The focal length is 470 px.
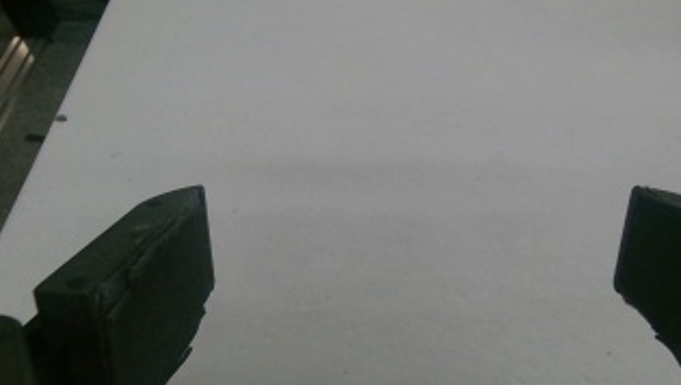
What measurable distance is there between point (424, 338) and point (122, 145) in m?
0.130

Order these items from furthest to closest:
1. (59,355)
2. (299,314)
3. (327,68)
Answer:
(327,68), (299,314), (59,355)

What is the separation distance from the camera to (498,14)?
23.9 cm

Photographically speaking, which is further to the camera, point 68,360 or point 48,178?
point 48,178

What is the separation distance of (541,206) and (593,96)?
0.072m

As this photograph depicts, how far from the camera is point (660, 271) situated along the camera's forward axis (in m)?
0.083

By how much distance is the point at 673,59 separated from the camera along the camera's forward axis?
22.0cm

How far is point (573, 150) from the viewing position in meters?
0.182

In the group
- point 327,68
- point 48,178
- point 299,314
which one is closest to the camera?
point 299,314

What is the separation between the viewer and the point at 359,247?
15.5 centimetres

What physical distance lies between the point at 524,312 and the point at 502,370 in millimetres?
20

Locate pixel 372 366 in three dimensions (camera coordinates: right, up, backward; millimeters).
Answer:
(9, -49, -131)

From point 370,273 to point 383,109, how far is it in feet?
0.249

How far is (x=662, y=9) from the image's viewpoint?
0.245 m

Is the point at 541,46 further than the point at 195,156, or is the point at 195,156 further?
the point at 541,46

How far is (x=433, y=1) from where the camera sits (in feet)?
0.803

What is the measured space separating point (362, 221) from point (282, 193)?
30 millimetres

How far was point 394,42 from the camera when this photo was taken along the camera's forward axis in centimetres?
22.2

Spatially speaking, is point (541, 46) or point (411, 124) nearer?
point (411, 124)

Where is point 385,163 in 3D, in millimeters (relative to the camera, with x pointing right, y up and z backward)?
(17, 11, -177)

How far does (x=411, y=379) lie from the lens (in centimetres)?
12.9

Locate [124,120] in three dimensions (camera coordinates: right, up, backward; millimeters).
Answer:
(-84, 28, -189)

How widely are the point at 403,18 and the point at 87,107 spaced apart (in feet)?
0.487
